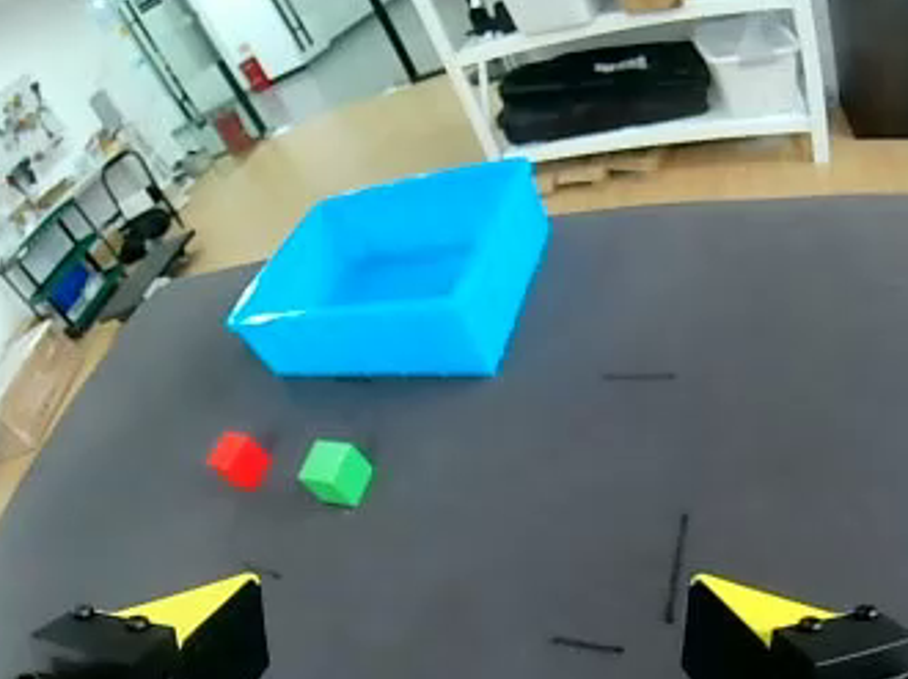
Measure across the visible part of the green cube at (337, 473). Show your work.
Actual span ~ 4.4 cm
Edge pixels: (306, 458), (368, 488)
Span in pixels = sqrt((368 - 306)**2 + (488 - 458)**2) = 69 px
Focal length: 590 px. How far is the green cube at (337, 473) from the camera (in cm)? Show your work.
Distance = focal length * actual span / span in pixels = 590 * 4.4 / 69 = 37.6 cm
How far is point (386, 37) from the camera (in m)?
3.296
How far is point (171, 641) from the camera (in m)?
0.073
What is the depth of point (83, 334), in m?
3.113
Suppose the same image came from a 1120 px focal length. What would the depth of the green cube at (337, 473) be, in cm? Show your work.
Distance = focal length * actual span / span in pixels = 1120 * 4.4 / 69 = 71.4 cm
